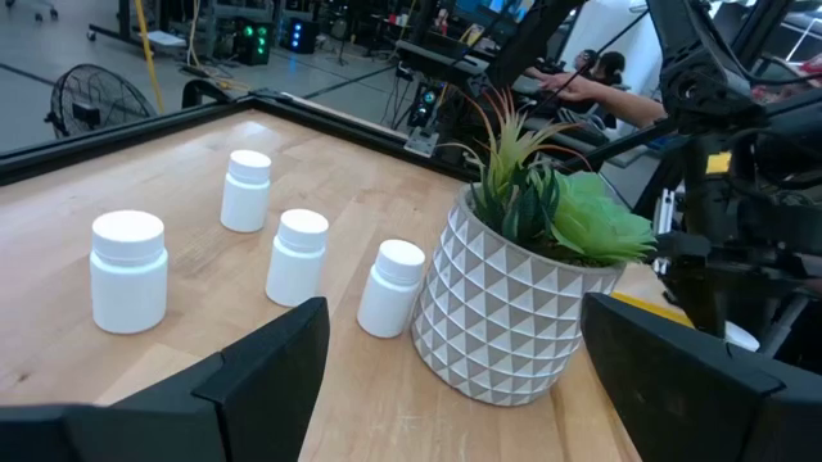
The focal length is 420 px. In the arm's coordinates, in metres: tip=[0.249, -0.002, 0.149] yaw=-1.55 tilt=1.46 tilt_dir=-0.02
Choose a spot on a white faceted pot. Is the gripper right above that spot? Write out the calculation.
White faceted pot: at (495, 321)
Going straight down, the gripper lands: below the picture
Offset right in the picture ≈ 0.074 m
Offset up in the picture ≈ 0.129 m
Picture right, in the arm's axes = (cos(yaw), sin(yaw)) = (cos(-1.55), sin(-1.55)) = (0.021, -1.000)
Picture up, in the arm's axes = (-sin(yaw), cos(yaw)) = (1.000, 0.021)
Move = offset right × picture right + offset up × picture up = 0.074 × (0.021, -1.000) + 0.129 × (1.000, 0.021) = (0.131, -0.071) m
Target = tip + move = (0.249, -0.002) + (0.131, -0.071) = (0.380, -0.073) m
Distance to move = √(0.131² + (-0.071)²) = 0.149 m
Lined up (within 0.02 m)? 0.149 ≥ 0.02, so no
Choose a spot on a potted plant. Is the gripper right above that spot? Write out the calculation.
Potted plant: at (541, 241)
Going straight down, the gripper lands: below the picture
Offset right in the picture ≈ 0.083 m
Offset up in the picture ≈ 0.141 m
Picture right, in the arm's axes = (cos(yaw), sin(yaw)) = (cos(-1.55), sin(-1.55)) = (0.021, -1.000)
Picture up, in the arm's axes = (-sin(yaw), cos(yaw)) = (1.000, 0.021)
Move = offset right × picture right + offset up × picture up = 0.083 × (0.021, -1.000) + 0.141 × (1.000, 0.021) = (0.143, -0.080) m
Target = tip + move = (0.249, -0.002) + (0.143, -0.080) = (0.392, -0.082) m
Distance to move = √(0.143² + (-0.080)²) = 0.164 m
Lined up (within 0.02 m)? 0.164 ≥ 0.02, so no
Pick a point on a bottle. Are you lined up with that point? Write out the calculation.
Bottle: at (130, 256)
Going straight down, the gripper lands: below the picture
Offset right in the picture ≈ -0.150 m
Offset up in the picture ≈ 0.118 m
Picture right, in the arm's axes = (cos(yaw), sin(yaw)) = (cos(-1.55), sin(-1.55)) = (0.021, -1.000)
Picture up, in the arm's axes = (-sin(yaw), cos(yaw)) = (1.000, 0.021)
Move = offset right × picture right + offset up × picture up = -0.150 × (0.021, -1.000) + 0.118 × (1.000, 0.021) = (0.115, 0.152) m
Target = tip + move = (0.249, -0.002) + (0.115, 0.152) = (0.364, 0.150) m
Distance to move = √(0.115² + 0.152²) = 0.191 m
Lined up (within 0.02 m)? 0.191 ≥ 0.02, so no
